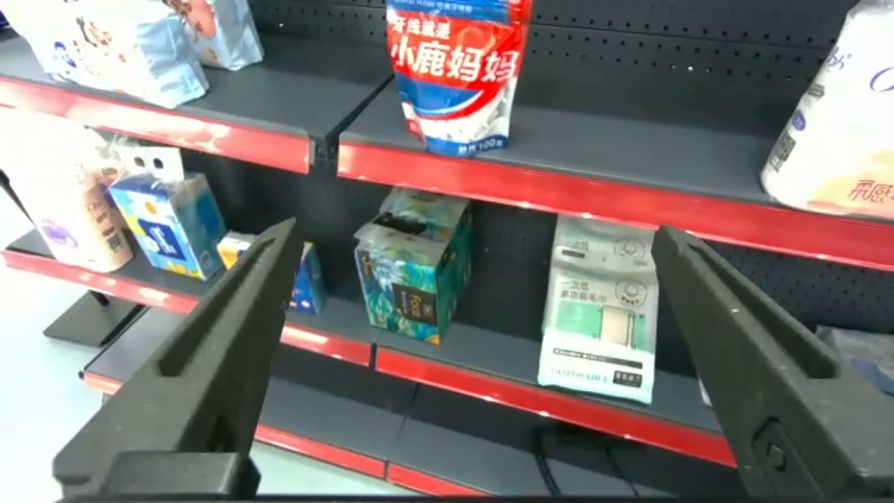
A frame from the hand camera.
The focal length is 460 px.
Query: After a left-right flip of the picture, where would the tissue pack @ (169, 208) sit relative to the white pack @ (601, 316): left or right?
Result: right
Query: If a grasp were aimed at the exact centre of this view, on which side of the tissue pack @ (169, 208) would the gripper close, left or right?
Result: right
